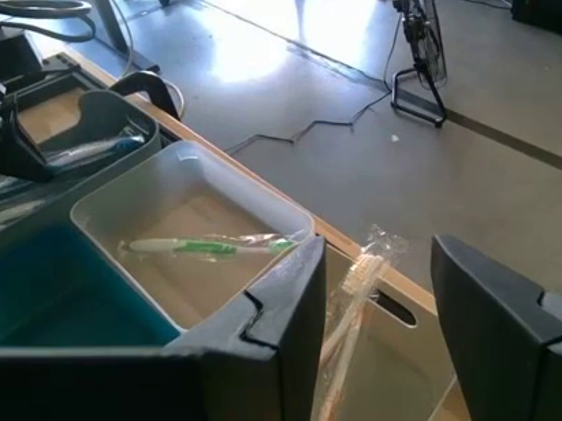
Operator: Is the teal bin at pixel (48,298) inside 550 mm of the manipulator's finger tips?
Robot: yes
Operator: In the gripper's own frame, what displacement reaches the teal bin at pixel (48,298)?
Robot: left: 270 mm / down: 181 mm / forward: 223 mm
